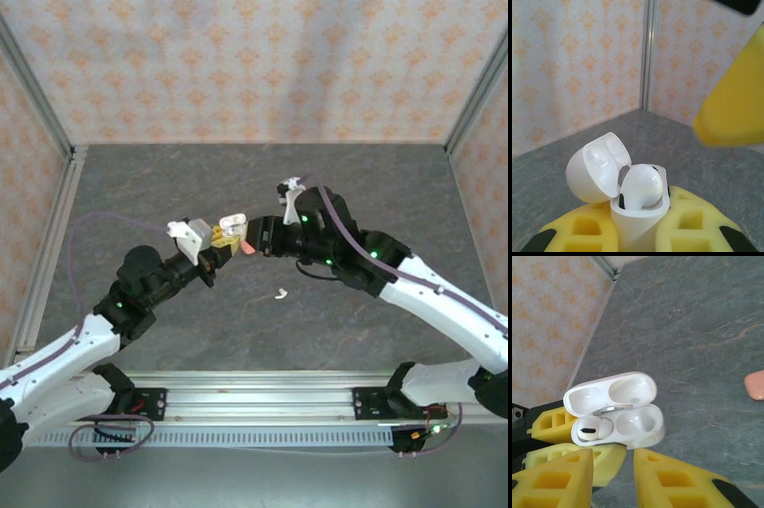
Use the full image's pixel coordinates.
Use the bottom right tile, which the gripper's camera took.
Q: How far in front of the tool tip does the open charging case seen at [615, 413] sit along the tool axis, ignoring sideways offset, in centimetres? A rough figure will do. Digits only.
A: 4
